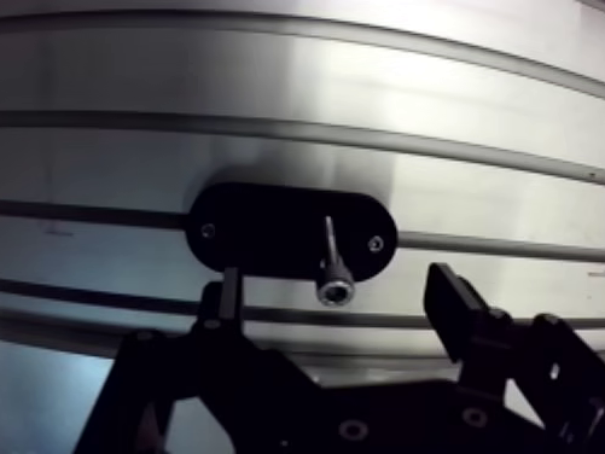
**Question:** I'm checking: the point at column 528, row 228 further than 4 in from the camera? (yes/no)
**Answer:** Yes.

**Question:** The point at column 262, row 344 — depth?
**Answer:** About 10.2 in.

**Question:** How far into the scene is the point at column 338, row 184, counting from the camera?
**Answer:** About 8.9 in.

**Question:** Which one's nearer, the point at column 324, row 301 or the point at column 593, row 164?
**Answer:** The point at column 324, row 301.

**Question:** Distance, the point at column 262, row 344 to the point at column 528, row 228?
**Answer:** About 6.6 in.

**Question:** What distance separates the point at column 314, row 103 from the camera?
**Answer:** About 8.3 in.

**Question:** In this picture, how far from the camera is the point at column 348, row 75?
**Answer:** About 8.2 in.

